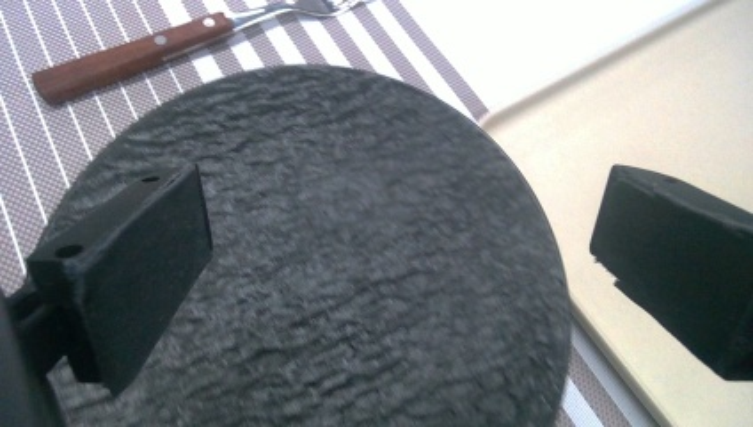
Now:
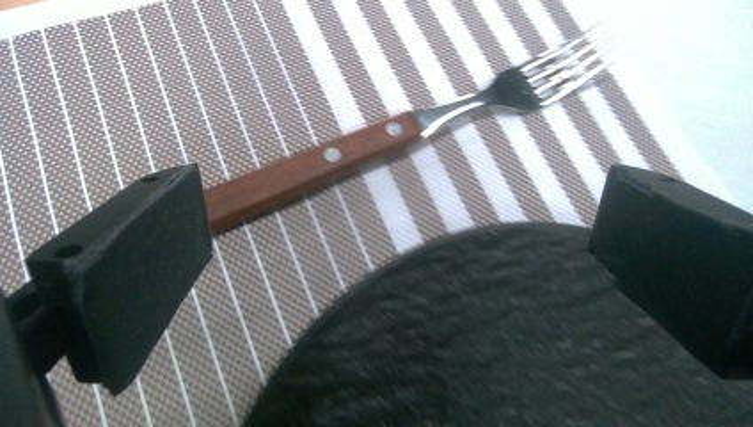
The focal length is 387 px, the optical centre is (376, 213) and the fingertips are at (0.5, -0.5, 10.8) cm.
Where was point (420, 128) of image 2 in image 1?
[231, 24]
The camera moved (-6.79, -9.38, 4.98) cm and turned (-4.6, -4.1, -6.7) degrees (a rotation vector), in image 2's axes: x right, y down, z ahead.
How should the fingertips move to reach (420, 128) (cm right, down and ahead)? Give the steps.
Match in image 1: (231, 24)
Lens distortion: small
Without the rotation = (231, 24) rotated by (4.6, 4.1, 6.7) degrees = (281, -26)
Parallax in y = -26 - 128 = -154 px
Pixels from centre = -26 - 213 = -239 px
Depth = (focal length * move down - pixels from centre * move ahead) / parallax = (387 * (-9.38) - (-239) * 4.98) / (-154) = (-3630.06 - (-1190.22)) / (-154) = -2439.84 / (-154) = 15.8 cm
Right of the camera = (x - centre x) * depth / focal length = (420 - 376) * 15.8 / 387 = 1.8 cm
Down from the camera = (y - centre y) * depth / focal length = (128 - 213) * 15.8 / 387 = -3.5 cm
Offset = (right, down, depth) - fingertips = (1.8, -3.5, 15.8) - (0.5, -0.5, 10.8) = (1.3, -3.0, 5.0) cm
Is that point where the fingertips would close? no
